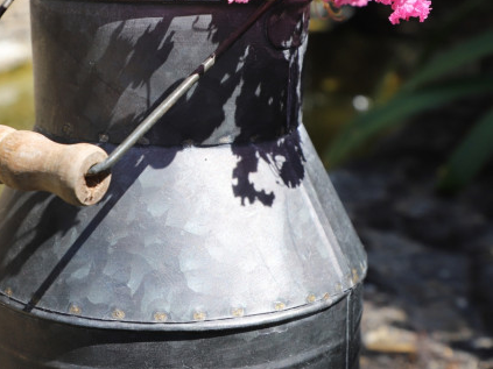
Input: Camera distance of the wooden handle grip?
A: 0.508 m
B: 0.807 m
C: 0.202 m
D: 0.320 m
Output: A
